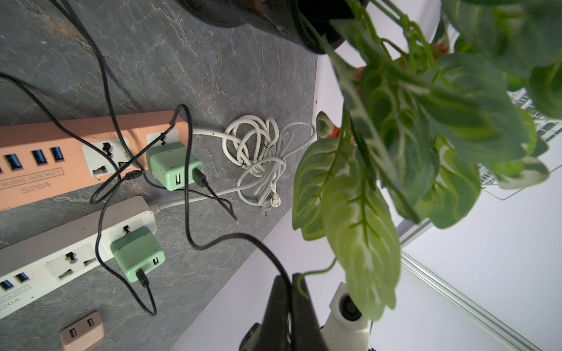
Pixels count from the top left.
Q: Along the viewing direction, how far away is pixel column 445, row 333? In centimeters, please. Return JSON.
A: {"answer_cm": 63.0}
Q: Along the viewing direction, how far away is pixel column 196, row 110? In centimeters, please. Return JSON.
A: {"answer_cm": 26.6}
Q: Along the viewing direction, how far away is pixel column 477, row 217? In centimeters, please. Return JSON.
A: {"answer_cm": 47.1}
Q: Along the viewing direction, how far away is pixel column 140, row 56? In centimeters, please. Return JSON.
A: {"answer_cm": 19.2}
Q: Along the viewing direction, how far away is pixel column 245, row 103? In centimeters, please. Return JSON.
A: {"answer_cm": 33.1}
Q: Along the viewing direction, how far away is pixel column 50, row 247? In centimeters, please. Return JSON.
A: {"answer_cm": 19.3}
